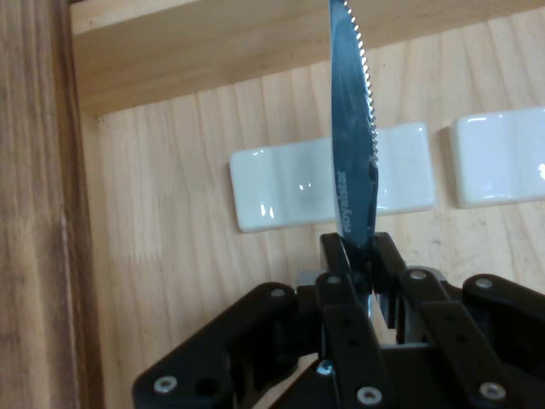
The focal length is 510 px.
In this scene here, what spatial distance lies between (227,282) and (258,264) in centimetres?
2.0

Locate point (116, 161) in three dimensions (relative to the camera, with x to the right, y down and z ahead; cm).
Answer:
(-9.3, -2.5, 30.8)

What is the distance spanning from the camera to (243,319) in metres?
0.131

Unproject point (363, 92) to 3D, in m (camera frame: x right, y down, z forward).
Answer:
(0.030, -0.037, 0.171)

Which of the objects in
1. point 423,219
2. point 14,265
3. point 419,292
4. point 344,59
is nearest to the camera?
point 419,292

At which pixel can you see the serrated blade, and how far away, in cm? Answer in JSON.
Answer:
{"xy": [354, 144], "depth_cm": 17.9}

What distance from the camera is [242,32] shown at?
0.804 ft

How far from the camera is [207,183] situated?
0.294 metres

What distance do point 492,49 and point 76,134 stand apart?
0.684 ft

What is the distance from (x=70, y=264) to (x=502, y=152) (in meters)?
0.196

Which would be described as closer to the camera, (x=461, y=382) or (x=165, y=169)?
(x=461, y=382)

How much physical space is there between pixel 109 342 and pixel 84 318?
11.0 centimetres

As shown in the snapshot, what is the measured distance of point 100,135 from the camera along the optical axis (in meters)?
0.312

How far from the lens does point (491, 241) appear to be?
0.257 m

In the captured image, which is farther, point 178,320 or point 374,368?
point 178,320

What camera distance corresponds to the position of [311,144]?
262 millimetres

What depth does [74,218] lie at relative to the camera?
7.81 inches

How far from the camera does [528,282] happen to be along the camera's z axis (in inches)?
9.90
